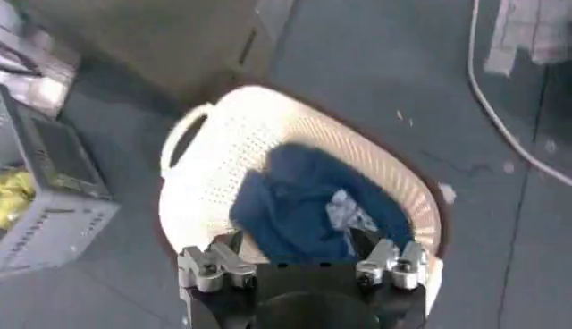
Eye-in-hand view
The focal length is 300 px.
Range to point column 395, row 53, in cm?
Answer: Depth: 63.8 cm.
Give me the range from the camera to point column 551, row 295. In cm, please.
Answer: Somewhere near 44.7 cm.
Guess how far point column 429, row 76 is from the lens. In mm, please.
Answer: I'd say 599 mm.
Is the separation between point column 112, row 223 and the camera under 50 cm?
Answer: No
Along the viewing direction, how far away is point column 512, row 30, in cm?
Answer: Depth: 57.0 cm.
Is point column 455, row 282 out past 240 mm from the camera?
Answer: Yes
